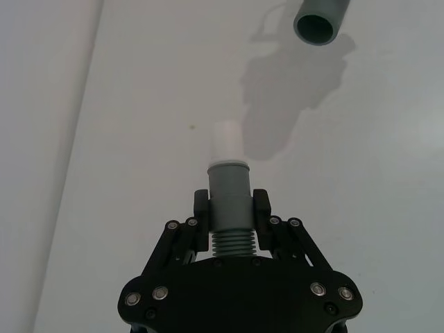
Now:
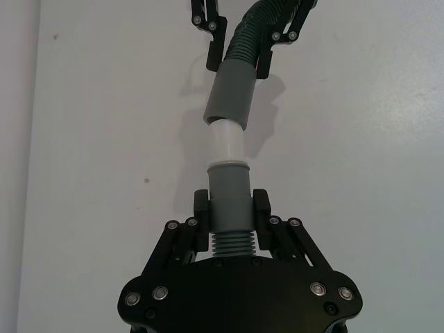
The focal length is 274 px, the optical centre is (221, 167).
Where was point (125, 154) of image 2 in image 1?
[192, 94]
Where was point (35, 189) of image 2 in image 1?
[102, 109]
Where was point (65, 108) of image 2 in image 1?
[143, 45]
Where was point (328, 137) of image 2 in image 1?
[397, 115]
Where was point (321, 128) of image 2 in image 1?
[391, 106]
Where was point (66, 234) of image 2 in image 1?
[125, 152]
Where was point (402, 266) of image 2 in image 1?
out of view
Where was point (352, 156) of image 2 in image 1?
[419, 138]
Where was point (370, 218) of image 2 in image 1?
[427, 198]
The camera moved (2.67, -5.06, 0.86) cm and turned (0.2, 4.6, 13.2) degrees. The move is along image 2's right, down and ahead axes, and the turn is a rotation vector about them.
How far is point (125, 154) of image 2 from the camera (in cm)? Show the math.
Same point in image 1: (192, 94)
Lens distortion: small
Without the rotation = (192, 94) rotated by (-0.2, -4.6, -13.2) degrees = (154, 105)
Shift in y = 105 - 154 = -49 px
Pixels from centre = 105 - 167 = -62 px
Depth = (focal length * move down - pixels from centre * move ahead) / shift = (274 * (-5.06) - (-62) * 0.86) / (-49) = (-1386.44 - (-53.32)) / (-49) = -1333.12 / (-49) = 27.2 cm
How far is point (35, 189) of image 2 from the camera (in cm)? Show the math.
Same point in image 1: (102, 109)
Lens distortion: small
Without the rotation = (102, 109) rotated by (-0.2, -4.6, -13.2) degrees = (64, 140)
Shift in y = 140 - 189 = -49 px
Pixels from centre = 140 - 167 = -27 px
Depth = (focal length * move down - pixels from centre * move ahead) / shift = (274 * (-5.06) - (-27) * 0.86) / (-49) = (-1386.44 - (-23.22)) / (-49) = -1363.22 / (-49) = 27.8 cm
